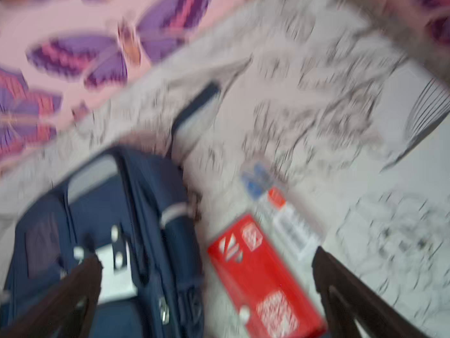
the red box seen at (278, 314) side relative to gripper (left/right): Right.
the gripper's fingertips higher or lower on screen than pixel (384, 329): Higher.
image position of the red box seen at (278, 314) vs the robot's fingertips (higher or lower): Lower.
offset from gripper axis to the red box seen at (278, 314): Right by 0.080m, down by 0.184m.
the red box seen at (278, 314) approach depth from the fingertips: 0.078m.
